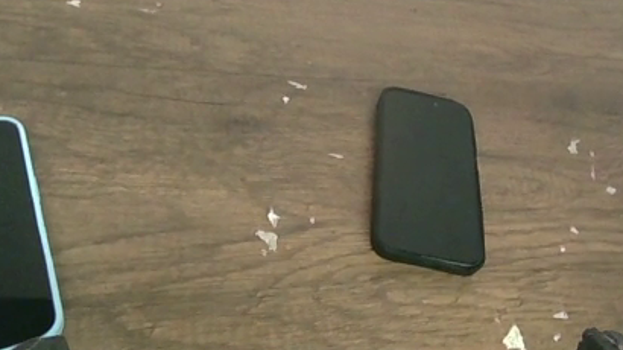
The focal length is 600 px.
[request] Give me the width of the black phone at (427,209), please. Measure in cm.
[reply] It measures about 7.7 centimeters.
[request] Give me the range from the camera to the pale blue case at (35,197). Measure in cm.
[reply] Looks like 33.8 centimeters.
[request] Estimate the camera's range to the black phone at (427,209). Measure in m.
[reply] It's 0.401 meters away.
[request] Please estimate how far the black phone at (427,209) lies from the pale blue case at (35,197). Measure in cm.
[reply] My estimate is 24.3 centimeters.
